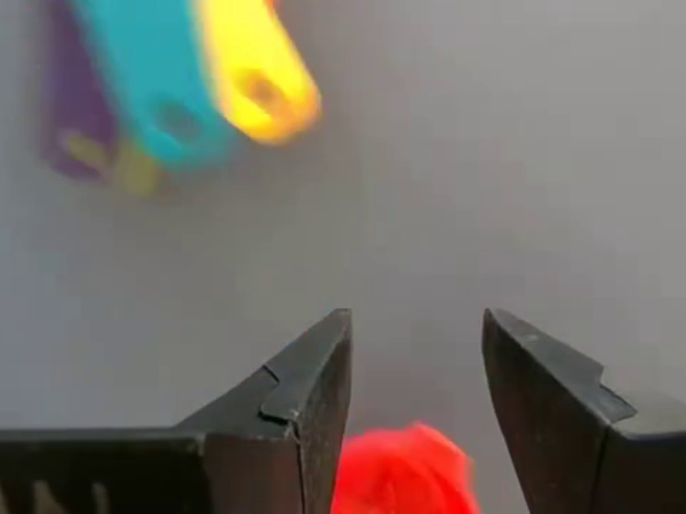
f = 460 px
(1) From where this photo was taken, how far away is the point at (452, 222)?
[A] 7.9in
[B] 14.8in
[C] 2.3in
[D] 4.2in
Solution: [A]
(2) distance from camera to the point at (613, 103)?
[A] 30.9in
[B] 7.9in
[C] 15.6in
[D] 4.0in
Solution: [B]
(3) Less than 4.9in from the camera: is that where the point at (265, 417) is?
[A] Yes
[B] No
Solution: [A]
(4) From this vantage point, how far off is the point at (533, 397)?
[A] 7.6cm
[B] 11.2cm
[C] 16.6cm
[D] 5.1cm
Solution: [A]
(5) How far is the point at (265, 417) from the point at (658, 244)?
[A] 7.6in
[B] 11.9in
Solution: [A]
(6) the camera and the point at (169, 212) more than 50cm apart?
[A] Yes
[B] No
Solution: [B]
